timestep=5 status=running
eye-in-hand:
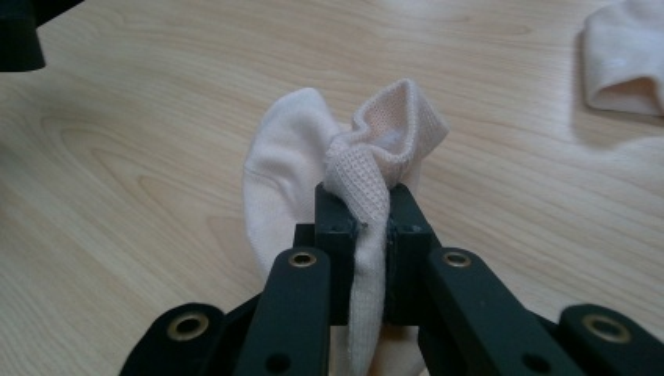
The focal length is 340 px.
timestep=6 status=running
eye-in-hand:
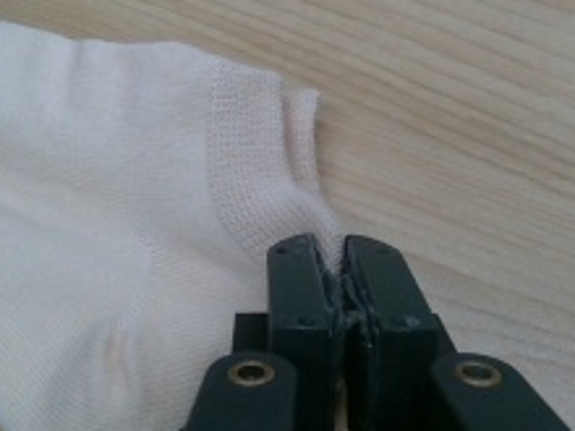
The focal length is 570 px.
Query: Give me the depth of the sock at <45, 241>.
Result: The depth is 12.1 cm.
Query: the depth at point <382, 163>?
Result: Maybe 13.6 cm.
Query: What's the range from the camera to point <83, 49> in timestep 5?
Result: Somewhere near 30.1 cm.
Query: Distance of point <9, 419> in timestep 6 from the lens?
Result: Its depth is about 9.5 cm.
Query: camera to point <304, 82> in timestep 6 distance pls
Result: It's roughly 15.2 cm from the lens.
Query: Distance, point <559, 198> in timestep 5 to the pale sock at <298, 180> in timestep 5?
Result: Straight line: 12.5 cm.
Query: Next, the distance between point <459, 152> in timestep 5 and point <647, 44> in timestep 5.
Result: Somewhere around 11.4 cm.
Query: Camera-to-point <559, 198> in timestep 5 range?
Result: Its depth is about 15.7 cm.
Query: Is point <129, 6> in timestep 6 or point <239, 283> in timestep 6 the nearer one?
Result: Point <239, 283> in timestep 6 is closer.
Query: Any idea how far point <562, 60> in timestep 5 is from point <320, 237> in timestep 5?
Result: 21.8 cm
